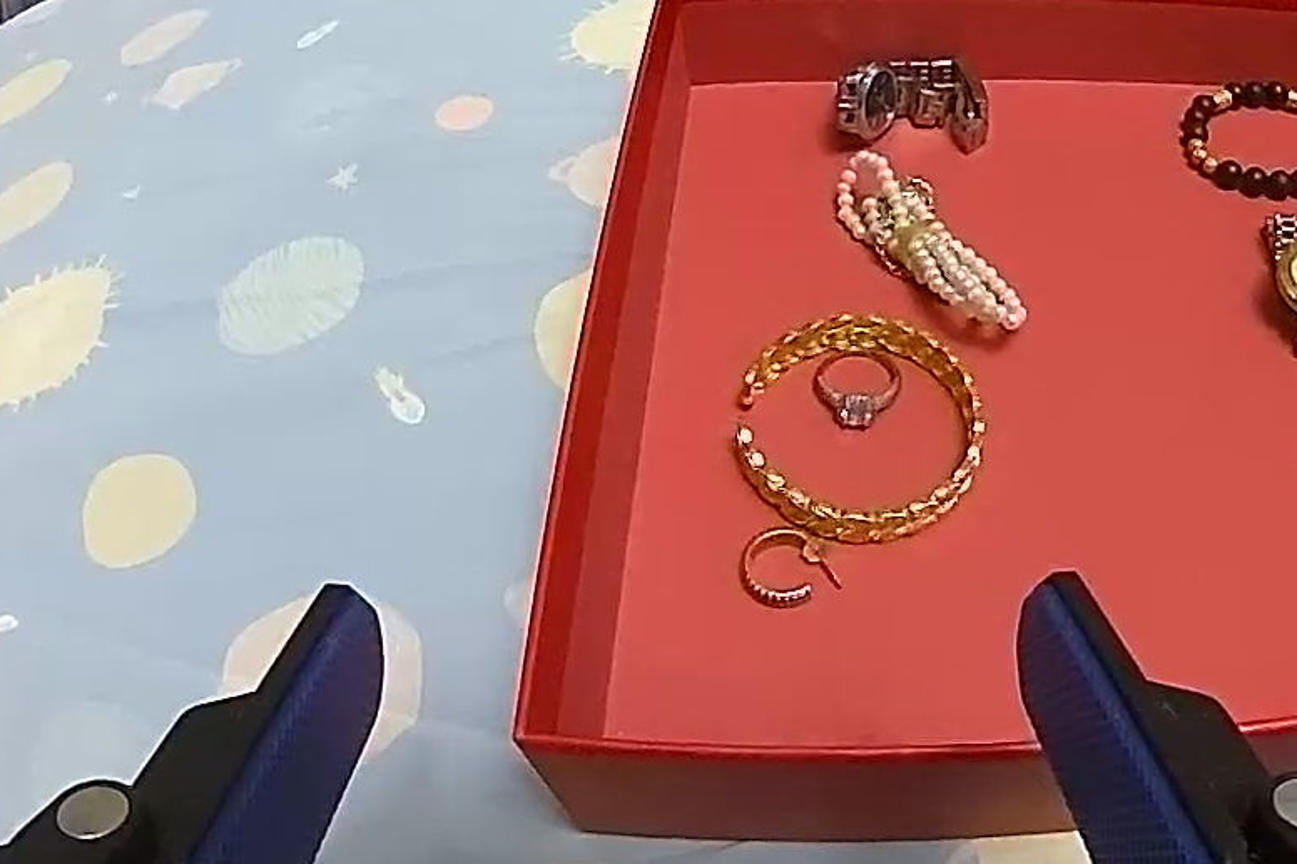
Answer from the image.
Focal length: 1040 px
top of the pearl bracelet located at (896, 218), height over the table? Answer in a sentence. Its top is 0.015 m up.
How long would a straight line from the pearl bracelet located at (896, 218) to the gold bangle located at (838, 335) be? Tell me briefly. Around 0.037 m.
